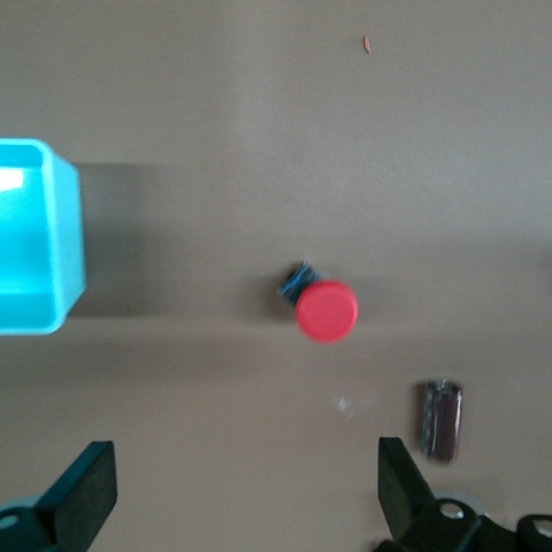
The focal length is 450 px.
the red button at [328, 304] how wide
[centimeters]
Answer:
About 3.7 centimeters
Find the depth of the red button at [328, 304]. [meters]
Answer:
About 0.267 meters
